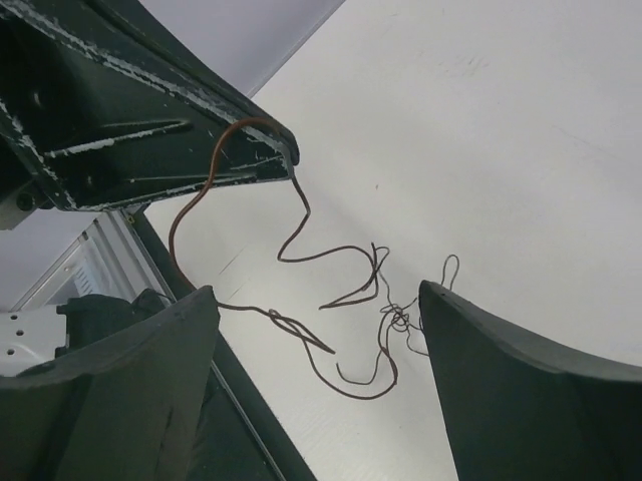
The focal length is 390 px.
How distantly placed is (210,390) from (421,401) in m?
0.25

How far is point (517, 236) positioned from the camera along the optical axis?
401mm

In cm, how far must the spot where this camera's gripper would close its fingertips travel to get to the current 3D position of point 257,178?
4.8

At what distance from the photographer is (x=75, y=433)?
0.207ft

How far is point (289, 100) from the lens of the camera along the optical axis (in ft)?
1.98

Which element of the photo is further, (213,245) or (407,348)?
(213,245)

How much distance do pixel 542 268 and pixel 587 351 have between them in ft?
0.27

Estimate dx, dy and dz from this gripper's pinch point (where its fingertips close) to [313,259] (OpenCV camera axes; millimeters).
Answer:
(-9, -1, 336)

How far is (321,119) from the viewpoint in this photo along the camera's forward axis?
1.843 feet

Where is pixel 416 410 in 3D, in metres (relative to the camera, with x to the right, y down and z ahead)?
(0.093, 0.161, 0.381)

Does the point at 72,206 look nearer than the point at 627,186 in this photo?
Yes

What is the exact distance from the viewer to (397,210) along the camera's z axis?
46.5cm

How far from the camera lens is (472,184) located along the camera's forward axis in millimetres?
439

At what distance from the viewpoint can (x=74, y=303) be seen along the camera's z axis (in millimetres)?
403

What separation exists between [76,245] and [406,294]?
0.58m

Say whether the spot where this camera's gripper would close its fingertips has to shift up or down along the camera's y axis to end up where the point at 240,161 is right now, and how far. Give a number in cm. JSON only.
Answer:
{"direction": "up", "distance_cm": 4.6}

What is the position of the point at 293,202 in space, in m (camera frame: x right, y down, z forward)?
(-0.039, -0.058, 0.528)

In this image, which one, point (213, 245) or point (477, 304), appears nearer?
point (477, 304)

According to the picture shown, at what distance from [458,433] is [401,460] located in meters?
0.30

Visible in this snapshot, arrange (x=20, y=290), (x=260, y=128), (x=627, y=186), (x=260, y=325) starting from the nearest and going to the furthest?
1. (x=260, y=128)
2. (x=627, y=186)
3. (x=260, y=325)
4. (x=20, y=290)

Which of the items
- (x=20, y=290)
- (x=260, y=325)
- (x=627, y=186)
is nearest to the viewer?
(x=627, y=186)

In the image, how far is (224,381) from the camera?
1.558 ft

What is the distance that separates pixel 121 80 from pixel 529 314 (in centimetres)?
38.1

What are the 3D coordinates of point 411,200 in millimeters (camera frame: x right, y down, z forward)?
(105, -53, 461)

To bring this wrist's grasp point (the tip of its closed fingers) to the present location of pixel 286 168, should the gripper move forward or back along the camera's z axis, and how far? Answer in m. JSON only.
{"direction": "back", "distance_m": 0.018}

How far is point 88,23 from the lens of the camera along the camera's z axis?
0.346 ft

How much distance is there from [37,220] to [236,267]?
36.5 centimetres
